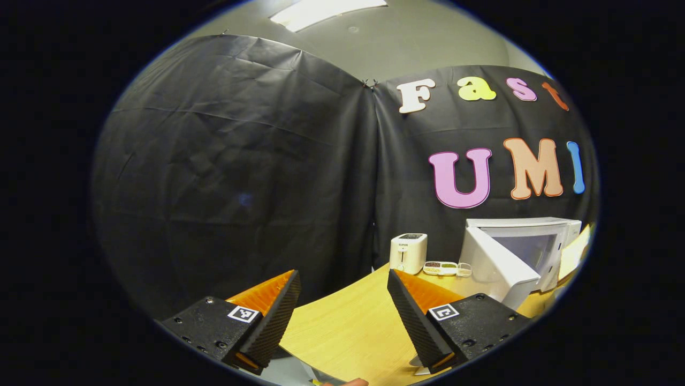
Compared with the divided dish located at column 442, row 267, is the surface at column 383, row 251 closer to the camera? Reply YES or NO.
NO
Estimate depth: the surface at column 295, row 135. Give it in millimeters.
563
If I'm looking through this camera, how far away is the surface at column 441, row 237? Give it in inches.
26.7
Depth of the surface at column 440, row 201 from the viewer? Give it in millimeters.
701
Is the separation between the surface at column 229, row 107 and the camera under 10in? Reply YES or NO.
NO
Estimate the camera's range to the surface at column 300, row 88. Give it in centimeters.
57.3
